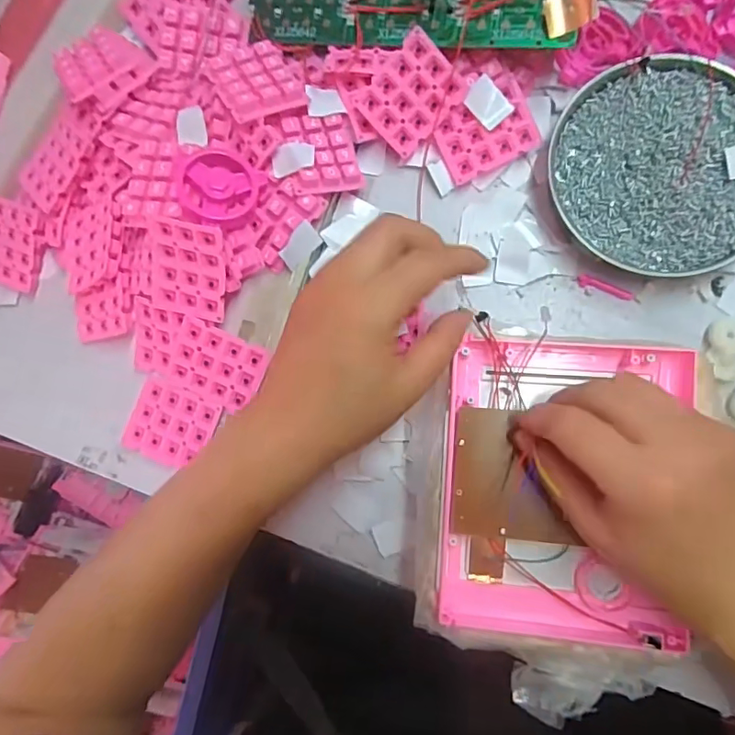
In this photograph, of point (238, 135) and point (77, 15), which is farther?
point (77, 15)

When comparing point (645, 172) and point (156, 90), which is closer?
point (645, 172)

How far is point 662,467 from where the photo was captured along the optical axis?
21.2 centimetres

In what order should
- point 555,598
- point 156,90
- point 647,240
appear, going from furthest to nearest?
point 156,90
point 647,240
point 555,598

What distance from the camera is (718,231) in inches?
12.12

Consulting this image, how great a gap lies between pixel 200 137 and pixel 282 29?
0.094 m

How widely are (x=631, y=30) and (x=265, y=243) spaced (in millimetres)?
272

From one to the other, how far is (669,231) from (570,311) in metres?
0.075

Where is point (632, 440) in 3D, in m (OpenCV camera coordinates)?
(0.114, 0.031, 0.221)

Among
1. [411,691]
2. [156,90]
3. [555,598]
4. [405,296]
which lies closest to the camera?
[405,296]

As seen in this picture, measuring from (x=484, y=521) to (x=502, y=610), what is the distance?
5.3 centimetres

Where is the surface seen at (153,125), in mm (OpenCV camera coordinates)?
(-142, -161, 342)

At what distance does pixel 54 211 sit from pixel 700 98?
0.428 metres

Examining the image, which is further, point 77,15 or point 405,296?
point 77,15

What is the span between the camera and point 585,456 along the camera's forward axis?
9.15 inches

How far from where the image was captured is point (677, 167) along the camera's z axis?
321 millimetres

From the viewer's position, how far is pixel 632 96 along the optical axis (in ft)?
1.065

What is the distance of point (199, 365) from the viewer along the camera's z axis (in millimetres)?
332

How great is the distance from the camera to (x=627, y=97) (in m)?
0.325

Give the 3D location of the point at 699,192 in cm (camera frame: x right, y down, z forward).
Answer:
(20.3, -10.7, 31.5)

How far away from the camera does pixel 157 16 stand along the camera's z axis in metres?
0.358

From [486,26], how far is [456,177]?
0.293 ft

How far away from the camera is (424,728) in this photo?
38.6cm
